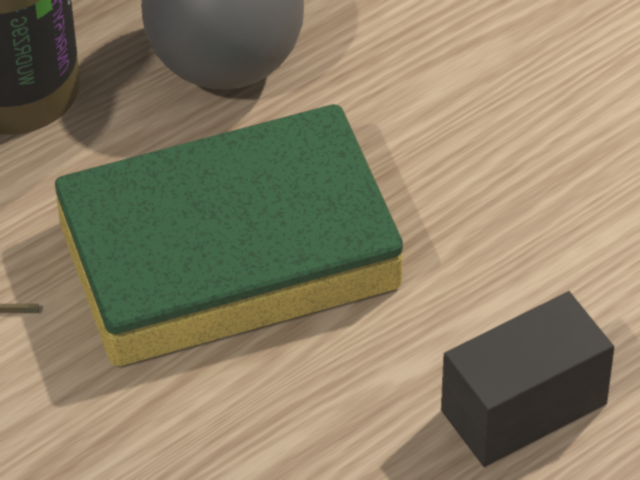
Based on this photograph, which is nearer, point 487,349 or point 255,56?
point 487,349

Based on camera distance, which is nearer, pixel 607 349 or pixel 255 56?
pixel 607 349

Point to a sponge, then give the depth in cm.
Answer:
[228,234], 92.5 cm

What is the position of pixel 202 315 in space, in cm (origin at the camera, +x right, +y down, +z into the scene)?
(-3.8, 2.5, 91.4)

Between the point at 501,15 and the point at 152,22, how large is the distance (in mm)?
133

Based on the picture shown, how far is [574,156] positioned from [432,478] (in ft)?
0.467

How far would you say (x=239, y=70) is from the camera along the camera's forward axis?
96.5cm

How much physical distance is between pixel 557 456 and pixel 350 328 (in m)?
0.083

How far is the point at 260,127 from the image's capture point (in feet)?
3.125

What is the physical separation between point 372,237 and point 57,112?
13.3 centimetres

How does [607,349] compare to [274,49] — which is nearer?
[607,349]

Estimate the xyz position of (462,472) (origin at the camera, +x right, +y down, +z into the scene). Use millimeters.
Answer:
(45, 74, 896)

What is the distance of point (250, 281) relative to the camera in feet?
2.994

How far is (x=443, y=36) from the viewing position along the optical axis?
1010 mm

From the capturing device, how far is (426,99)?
0.992m

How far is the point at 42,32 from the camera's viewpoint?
0.950 meters

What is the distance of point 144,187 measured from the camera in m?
0.937

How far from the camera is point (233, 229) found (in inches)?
36.45
